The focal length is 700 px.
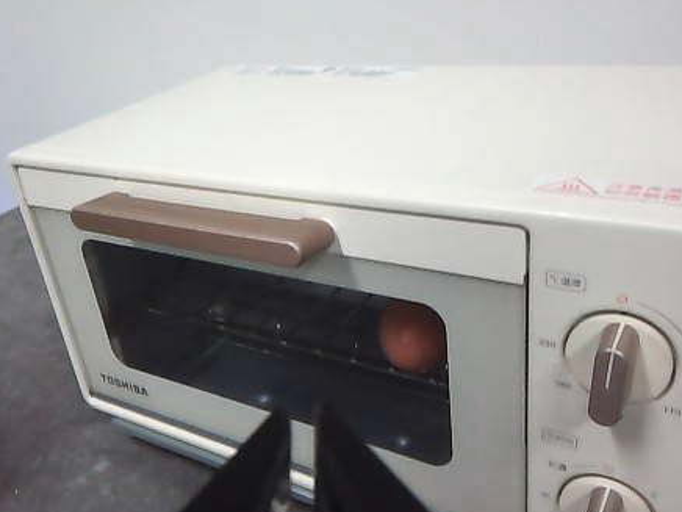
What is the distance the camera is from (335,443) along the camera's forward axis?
103mm

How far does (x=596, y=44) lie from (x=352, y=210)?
43.9 centimetres

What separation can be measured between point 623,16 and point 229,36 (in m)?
0.389

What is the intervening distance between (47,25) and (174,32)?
18.2 centimetres

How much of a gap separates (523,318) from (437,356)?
0.172 feet

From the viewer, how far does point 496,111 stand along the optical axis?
1.179 feet

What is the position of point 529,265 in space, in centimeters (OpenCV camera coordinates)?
(6.7, 0.3, 25.8)

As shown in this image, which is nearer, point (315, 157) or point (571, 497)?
point (571, 497)

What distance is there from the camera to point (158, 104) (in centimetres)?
45.6

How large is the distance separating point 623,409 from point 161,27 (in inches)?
27.06

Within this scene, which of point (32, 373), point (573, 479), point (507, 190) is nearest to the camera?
point (507, 190)

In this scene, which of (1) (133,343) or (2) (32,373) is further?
(2) (32,373)

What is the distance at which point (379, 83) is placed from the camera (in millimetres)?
441

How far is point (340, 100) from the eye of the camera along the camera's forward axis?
412mm

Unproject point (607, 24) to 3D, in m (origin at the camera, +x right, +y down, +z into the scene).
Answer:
(0.226, -0.198, 0.620)

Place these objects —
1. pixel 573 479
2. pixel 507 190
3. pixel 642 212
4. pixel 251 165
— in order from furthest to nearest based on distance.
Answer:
pixel 251 165 > pixel 573 479 > pixel 507 190 > pixel 642 212

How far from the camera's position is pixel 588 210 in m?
0.244

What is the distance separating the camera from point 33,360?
1.889 ft

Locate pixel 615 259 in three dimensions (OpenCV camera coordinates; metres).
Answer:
(0.091, 0.001, 0.241)

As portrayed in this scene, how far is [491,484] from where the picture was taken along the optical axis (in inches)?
12.48

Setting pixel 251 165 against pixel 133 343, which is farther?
pixel 133 343

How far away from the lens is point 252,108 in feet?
1.373

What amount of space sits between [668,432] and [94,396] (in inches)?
13.71
